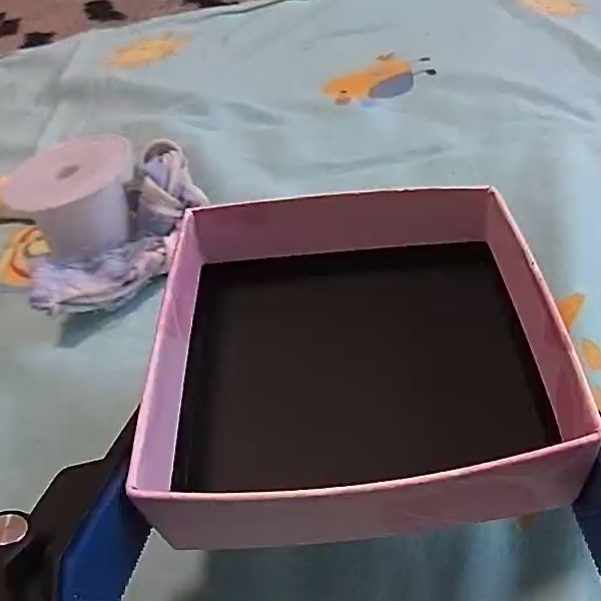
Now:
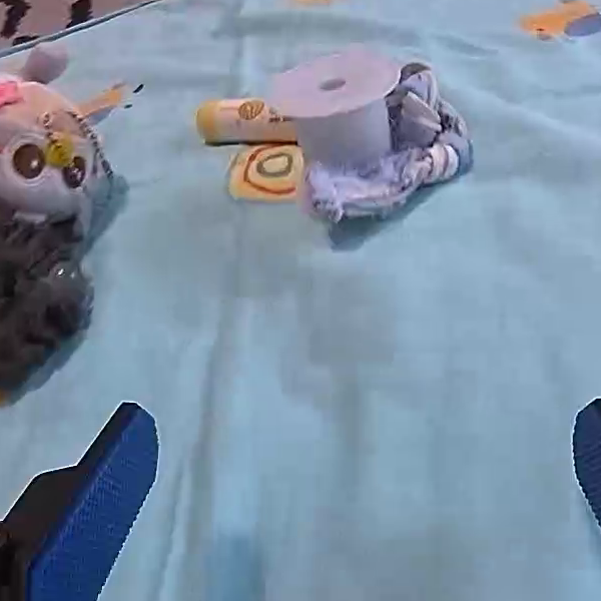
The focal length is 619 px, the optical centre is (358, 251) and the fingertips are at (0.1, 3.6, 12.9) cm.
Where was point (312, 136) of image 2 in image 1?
[49, 225]
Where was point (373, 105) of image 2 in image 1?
[100, 194]
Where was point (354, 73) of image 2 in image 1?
[87, 159]
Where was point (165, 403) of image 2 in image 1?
out of view
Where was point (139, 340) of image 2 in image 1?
out of view
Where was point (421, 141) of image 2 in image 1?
[157, 230]
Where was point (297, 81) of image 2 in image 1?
[35, 169]
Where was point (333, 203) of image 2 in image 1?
[49, 300]
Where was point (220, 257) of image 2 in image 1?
out of view
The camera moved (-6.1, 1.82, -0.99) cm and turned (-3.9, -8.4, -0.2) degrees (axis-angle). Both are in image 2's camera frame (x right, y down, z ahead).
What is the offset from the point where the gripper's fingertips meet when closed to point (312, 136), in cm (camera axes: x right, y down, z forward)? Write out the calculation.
In image 1: (49, 225)
Lens distortion: too large to triangulate
Estimated depth ≈ 20.8 cm
Right of the camera = (x - centre x) * depth / focal length = (312 - 358) * 20.8 / 619 = -1.5 cm
Down from the camera = (y - centre y) * depth / focal length = (136 - 251) * 20.8 / 619 = -3.9 cm
From the fingertips = (right, down, depth) - fingertips = (-1.5, -3.9, 20.8) - (0.1, 3.6, 12.9) = (-1.6, -7.5, 7.9) cm
Would the fingertips close on that exact spot? no
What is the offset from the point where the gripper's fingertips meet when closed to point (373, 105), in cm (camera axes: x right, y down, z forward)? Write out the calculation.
In image 1: (100, 194)
Lens distortion: too large to triangulate
Estimated depth ≈ 20.3 cm
Right of the camera = (x - centre x) * depth / focal length = (373 - 358) * 20.3 / 619 = 0.5 cm
Down from the camera = (y - centre y) * depth / focal length = (105 - 251) * 20.3 / 619 = -4.8 cm
From the fingertips = (right, down, depth) - fingertips = (0.5, -4.8, 20.3) - (0.1, 3.6, 12.9) = (0.4, -8.4, 7.4) cm
Would the fingertips close on that exact spot? no
